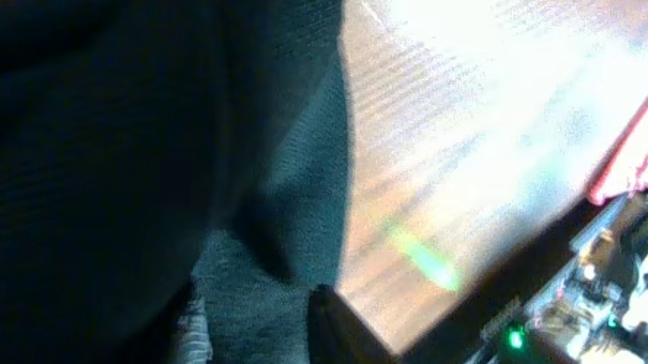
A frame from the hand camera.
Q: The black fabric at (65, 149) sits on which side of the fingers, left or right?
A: left
